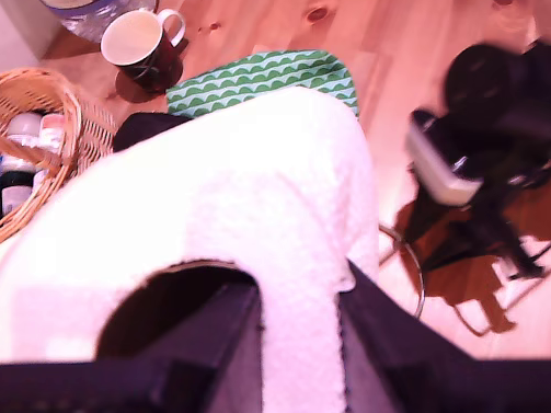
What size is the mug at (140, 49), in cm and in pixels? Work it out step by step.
Real size: about 9.2 cm
Edge pixels: (100, 47), (176, 51)
Size in pixels = sqrt((176 - 100)^2 + (51 - 47)^2) = 76 px
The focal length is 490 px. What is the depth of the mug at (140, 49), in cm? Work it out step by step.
Depth = focal length * real size / size in pixels = 490 * 9.2 / 76 = 59.3 cm
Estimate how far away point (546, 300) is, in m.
0.463
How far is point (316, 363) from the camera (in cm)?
9.9
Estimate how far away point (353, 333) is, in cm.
9.5
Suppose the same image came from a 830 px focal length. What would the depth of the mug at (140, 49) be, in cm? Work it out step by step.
Depth = focal length * real size / size in pixels = 830 * 9.2 / 76 = 100.5 cm
